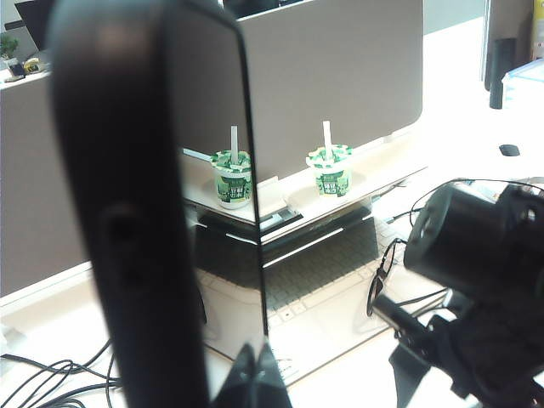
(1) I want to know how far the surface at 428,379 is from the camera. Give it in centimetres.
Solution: About 43.5 cm from the camera.
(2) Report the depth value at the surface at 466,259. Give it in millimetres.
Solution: It's 210 mm away.
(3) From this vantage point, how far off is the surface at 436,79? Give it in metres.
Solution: 1.247 m from the camera.
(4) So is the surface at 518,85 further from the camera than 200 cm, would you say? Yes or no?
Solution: No
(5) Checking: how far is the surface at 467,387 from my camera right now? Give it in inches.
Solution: Roughly 10.5 in.
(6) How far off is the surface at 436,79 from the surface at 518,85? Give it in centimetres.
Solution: approx 44.5 cm
